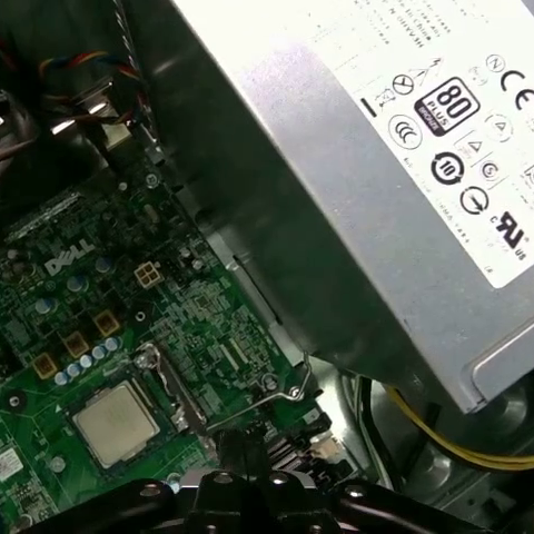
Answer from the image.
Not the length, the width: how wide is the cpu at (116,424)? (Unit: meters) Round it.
From the image, the width of the cpu at (116,424) is estimated at 0.03 meters.

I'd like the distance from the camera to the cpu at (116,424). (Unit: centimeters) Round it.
The camera sees the cpu at (116,424) at a depth of 21 centimeters.

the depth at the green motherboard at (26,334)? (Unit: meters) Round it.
The camera sees the green motherboard at (26,334) at a depth of 0.22 meters.

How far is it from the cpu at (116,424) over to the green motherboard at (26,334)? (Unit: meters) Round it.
From the cpu at (116,424) to the green motherboard at (26,334) it is 0.06 meters.

